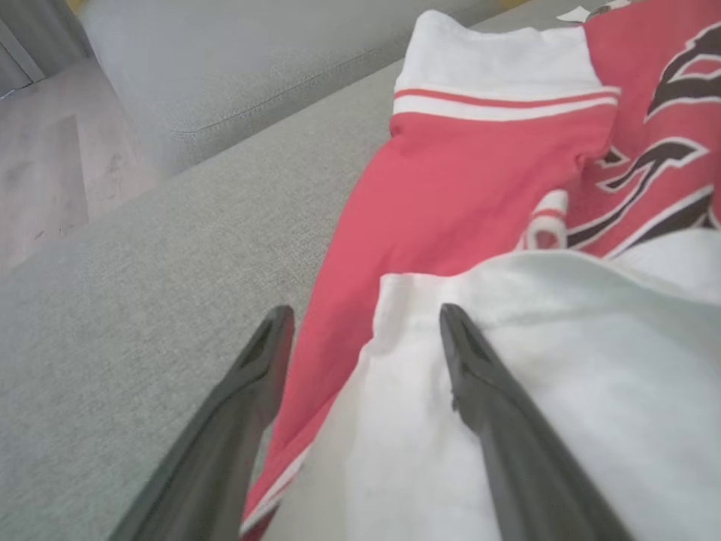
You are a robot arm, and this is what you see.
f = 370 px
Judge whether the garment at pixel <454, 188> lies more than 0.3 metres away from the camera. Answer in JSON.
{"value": false}
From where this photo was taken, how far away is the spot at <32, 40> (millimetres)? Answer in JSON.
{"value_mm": 2371}
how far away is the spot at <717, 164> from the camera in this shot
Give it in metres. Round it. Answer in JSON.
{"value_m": 0.10}
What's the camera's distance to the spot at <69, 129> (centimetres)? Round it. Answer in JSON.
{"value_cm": 158}
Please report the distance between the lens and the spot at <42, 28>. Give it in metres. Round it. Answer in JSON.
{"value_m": 2.37}
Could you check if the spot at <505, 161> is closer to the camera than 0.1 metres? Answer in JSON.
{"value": false}
